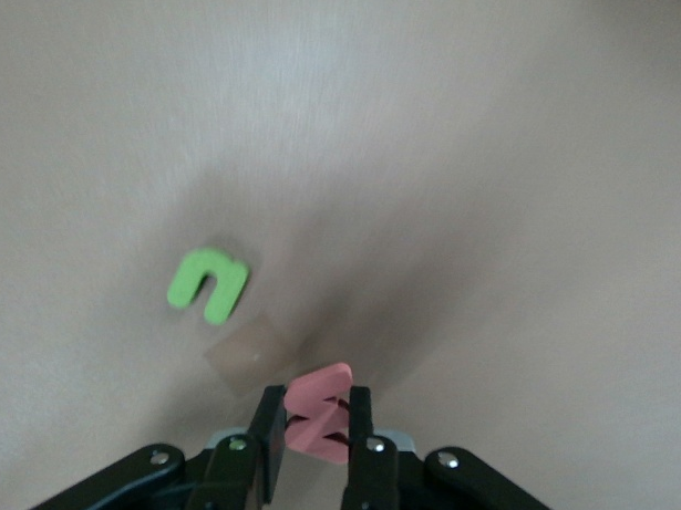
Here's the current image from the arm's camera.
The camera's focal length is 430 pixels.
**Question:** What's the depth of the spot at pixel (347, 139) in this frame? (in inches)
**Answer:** 6.3 in

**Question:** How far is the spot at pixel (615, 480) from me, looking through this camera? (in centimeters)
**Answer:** 18.9 cm

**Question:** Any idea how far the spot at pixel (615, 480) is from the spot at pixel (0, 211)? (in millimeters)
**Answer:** 275 mm

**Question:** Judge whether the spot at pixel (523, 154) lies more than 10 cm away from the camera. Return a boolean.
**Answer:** True

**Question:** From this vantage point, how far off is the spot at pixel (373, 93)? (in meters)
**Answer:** 0.158 m

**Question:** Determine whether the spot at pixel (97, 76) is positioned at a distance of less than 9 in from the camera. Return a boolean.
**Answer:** True

